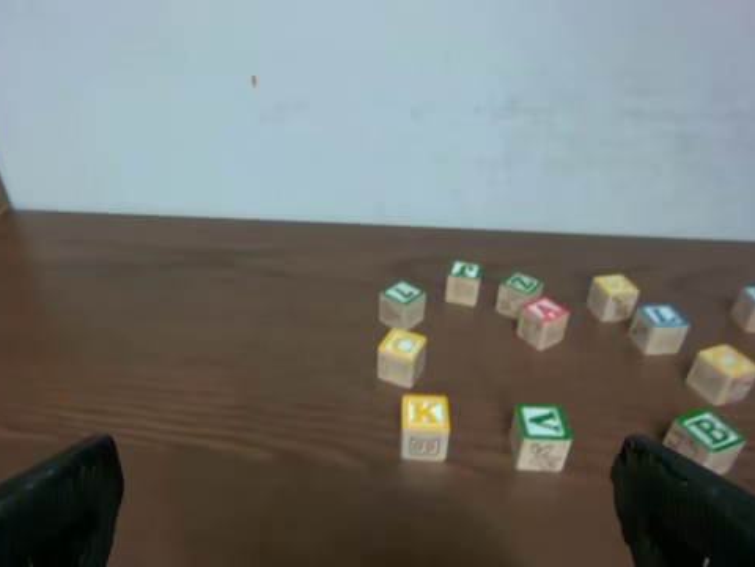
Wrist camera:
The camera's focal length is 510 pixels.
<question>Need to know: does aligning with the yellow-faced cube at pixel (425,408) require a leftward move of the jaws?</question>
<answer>no</answer>
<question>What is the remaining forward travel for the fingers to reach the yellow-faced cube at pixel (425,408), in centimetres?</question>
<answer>Estimated 19.7 centimetres.</answer>
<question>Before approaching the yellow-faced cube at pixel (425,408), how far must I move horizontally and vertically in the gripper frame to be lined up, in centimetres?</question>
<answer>It's 4.1 centimetres right and 15.1 centimetres down in the gripper's frame.</answer>
